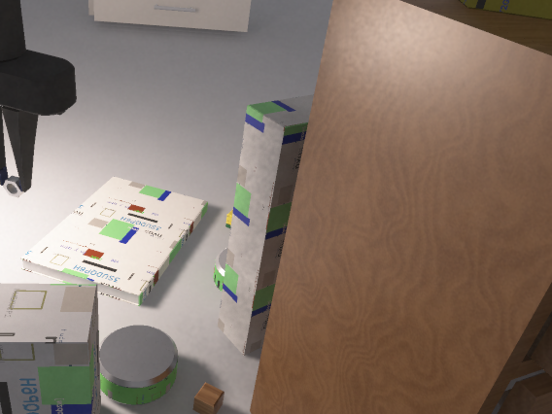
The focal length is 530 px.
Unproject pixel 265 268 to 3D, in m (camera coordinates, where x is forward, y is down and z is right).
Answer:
(0.547, 0.064, -0.011)

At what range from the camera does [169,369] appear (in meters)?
0.530

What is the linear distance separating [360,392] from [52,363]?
0.228 m

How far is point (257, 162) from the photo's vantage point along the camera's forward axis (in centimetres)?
50.2

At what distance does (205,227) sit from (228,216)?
41 millimetres

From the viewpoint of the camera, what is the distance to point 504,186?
0.799ft

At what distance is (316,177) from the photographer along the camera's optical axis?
1.245 ft

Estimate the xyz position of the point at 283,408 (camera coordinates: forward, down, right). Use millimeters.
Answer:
(473, 180, 6)

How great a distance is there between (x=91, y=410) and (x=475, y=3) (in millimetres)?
404

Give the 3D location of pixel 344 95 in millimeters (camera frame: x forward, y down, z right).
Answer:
(339, -70, 43)

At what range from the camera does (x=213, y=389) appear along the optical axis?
53.3 centimetres

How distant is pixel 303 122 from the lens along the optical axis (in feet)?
1.556

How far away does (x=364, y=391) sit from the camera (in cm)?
35.8

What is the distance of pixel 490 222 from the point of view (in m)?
0.253

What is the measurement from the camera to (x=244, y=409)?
545mm
